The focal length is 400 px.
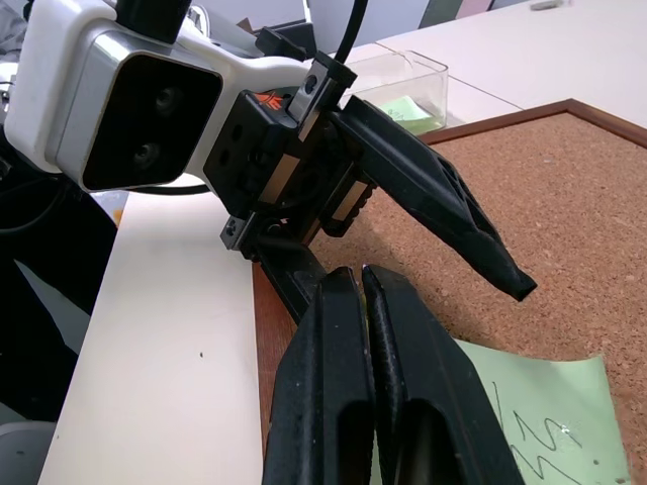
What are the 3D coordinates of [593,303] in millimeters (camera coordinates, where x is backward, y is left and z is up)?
(-173, -122, -26)

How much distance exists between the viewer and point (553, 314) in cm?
17.3

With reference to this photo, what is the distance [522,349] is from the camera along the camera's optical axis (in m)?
0.163

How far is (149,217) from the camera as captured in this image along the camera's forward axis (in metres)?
0.335

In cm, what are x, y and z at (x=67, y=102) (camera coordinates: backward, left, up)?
(-9.8, 6.2, 3.5)

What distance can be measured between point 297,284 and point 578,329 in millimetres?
121

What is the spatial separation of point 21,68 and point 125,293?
18.8 centimetres

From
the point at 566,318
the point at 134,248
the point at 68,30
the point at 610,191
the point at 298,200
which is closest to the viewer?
the point at 68,30

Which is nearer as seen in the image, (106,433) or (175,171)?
(175,171)

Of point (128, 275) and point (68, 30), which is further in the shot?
point (128, 275)

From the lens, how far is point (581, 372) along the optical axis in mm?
150

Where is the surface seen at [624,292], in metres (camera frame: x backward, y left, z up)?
(-0.175, -0.137, -0.022)

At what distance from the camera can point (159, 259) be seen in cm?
28.4

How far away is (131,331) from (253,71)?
0.564ft

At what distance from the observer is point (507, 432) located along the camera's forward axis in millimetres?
137

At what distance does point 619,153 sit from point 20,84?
0.322 metres

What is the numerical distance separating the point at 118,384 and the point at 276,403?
0.591 feet

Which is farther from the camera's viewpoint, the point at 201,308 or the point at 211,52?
the point at 201,308

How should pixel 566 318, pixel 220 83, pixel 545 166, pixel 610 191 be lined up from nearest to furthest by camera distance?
pixel 220 83 → pixel 566 318 → pixel 610 191 → pixel 545 166

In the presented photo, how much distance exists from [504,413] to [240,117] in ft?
0.454

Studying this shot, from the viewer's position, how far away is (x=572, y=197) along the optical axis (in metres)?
0.235

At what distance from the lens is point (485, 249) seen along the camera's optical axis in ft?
0.339

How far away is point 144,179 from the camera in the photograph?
0.394 ft
